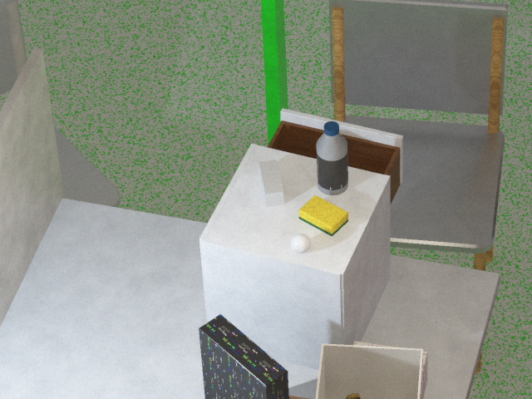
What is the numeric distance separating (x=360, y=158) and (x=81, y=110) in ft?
5.622

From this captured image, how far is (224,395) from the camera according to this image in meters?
4.293

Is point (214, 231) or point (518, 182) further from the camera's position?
point (518, 182)

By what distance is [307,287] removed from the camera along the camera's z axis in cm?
435.5

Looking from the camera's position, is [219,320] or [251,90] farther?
[251,90]

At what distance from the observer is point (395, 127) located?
5428mm

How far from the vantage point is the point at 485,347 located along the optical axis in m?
5.517

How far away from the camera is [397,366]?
14.325 ft

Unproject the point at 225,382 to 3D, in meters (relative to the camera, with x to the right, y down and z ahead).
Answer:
(-0.078, 0.355, 4.260)

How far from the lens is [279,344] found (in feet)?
14.802

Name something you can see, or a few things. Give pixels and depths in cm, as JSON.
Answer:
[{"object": "ball", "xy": [300, 243], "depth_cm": 431.0}, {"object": "bottle", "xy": [332, 160], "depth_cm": 438.0}]

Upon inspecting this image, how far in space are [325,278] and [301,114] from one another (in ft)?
1.540

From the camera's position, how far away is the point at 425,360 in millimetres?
4408

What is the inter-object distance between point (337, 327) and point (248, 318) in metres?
0.198

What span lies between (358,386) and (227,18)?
2245 millimetres

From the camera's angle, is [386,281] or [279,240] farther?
[386,281]

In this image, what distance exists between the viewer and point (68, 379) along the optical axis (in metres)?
4.532

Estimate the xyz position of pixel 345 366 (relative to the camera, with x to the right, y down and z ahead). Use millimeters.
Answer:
(158, 334, 4385)
